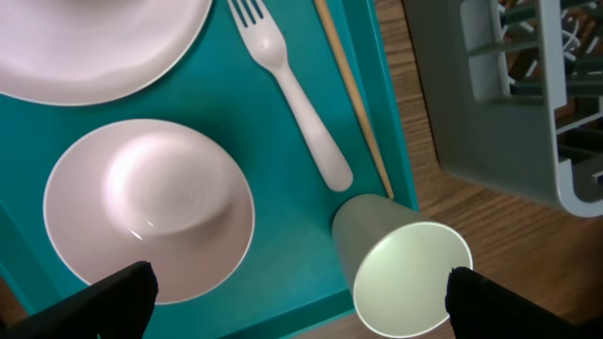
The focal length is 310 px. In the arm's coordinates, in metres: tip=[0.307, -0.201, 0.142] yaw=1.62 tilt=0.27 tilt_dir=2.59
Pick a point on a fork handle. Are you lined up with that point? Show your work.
Fork handle: at (330, 159)
Where the gripper would land: (271, 171)
Error right in the picture ≈ 0.044 m
Error up in the picture ≈ 0.010 m
Picture right, in the arm's axes = (cos(yaw), sin(yaw)) = (cos(1.62), sin(1.62)) = (-0.049, 0.999)
Picture up, in the arm's axes = (-sin(yaw), cos(yaw)) = (-0.999, -0.049)
Move = error right * picture right + error up * picture up = 0.044 * (-0.049, 0.999) + 0.010 * (-0.999, -0.049) = (-0.012, 0.043) m
New position = tip + move = (0.307, -0.201) + (-0.012, 0.043) = (0.295, -0.158) m
Length of the move = sqrt((-0.012)^2 + 0.043^2) = 0.045 m
Lined up (within 0.02 m)? 0.045 >= 0.02, so no
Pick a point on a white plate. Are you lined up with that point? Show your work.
White plate: at (89, 50)
Where the gripper would land: (271, 171)
Error right in the picture ≈ -0.116 m
Error up in the picture ≈ 0.084 m
Picture right, in the arm's axes = (cos(yaw), sin(yaw)) = (cos(1.62), sin(1.62)) = (-0.049, 0.999)
Picture up, in the arm's axes = (-sin(yaw), cos(yaw)) = (-0.999, -0.049)
Move = error right * picture right + error up * picture up = -0.116 * (-0.049, 0.999) + 0.084 * (-0.999, -0.049) = (-0.078, -0.120) m
New position = tip + move = (0.307, -0.201) + (-0.078, -0.120) = (0.229, -0.321) m
Length of the move = sqrt((-0.078)^2 + (-0.120)^2) = 0.143 m
Lined up (within 0.02 m)? 0.143 >= 0.02, so no
